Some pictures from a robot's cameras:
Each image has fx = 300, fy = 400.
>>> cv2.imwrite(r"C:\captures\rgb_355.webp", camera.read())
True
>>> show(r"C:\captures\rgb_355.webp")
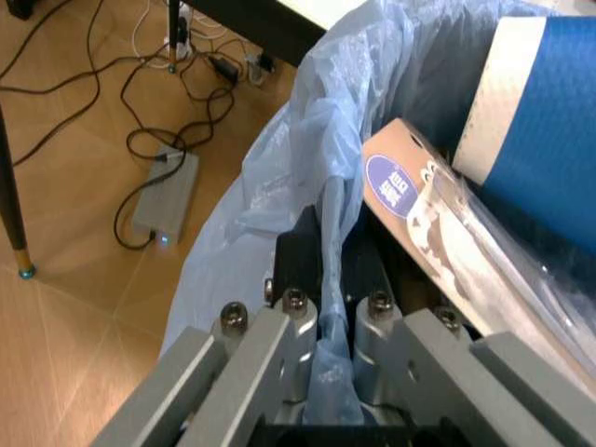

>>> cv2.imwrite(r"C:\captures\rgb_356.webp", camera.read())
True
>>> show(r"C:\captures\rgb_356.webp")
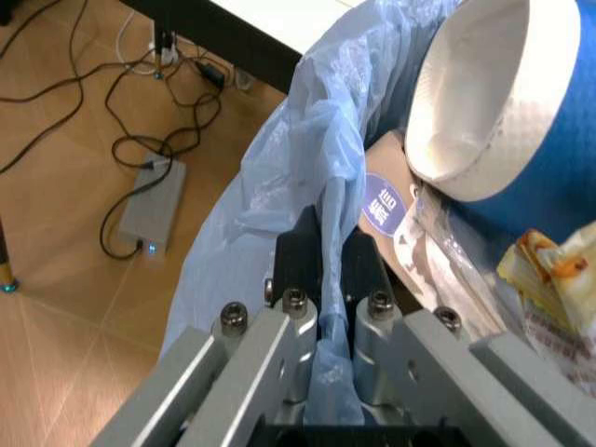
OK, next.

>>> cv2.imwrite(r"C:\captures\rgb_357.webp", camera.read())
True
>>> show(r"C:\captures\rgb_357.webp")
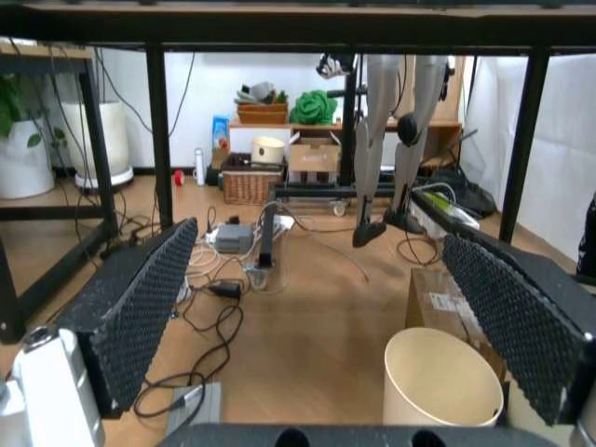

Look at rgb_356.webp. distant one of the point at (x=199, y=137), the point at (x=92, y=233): The point at (x=199, y=137)
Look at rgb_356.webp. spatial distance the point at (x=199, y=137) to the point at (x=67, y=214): 47.1 cm
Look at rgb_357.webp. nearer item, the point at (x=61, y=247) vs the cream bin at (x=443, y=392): The cream bin at (x=443, y=392)
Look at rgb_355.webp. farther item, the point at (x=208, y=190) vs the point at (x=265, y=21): The point at (x=208, y=190)
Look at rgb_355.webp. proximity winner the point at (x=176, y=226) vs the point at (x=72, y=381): The point at (x=72, y=381)
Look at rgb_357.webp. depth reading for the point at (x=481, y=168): 210.5 cm
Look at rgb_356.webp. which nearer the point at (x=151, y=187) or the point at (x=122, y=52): The point at (x=151, y=187)
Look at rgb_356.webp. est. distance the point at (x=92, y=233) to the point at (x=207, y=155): 43.0 cm
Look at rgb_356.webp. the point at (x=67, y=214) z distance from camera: 88.2 cm
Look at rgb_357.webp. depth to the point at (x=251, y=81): 243.3 cm
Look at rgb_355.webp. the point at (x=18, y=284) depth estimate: 76.4 cm
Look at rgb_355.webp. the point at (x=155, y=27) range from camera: 130.4 cm
